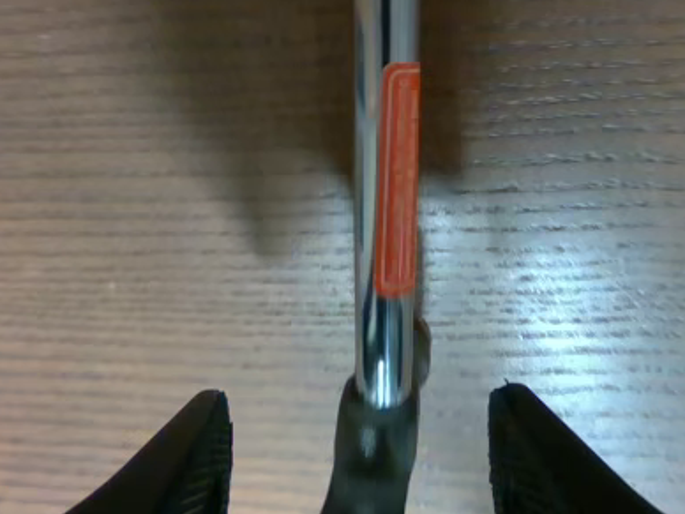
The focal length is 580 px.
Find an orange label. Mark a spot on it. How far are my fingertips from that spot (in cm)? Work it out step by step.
Where the fingertips would meet: at (373, 414), depth ≈ 9.5 cm
Orange label: at (398, 212), depth ≈ 8.5 cm
Forward = object depth - fingertip depth = 8.5 - 9.5 = -1.0 cm
Right of the fingertips ≈ 0.4 cm
Down from the fingertips ≈ -3.4 cm
Straight-line distance = √(forward² + right² + down²) = √((-1.0)² + 0.4² + (-3.4)²) = 3.6 cm
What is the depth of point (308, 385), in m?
0.14
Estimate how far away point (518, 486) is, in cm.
7.7
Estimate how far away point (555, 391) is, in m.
0.14
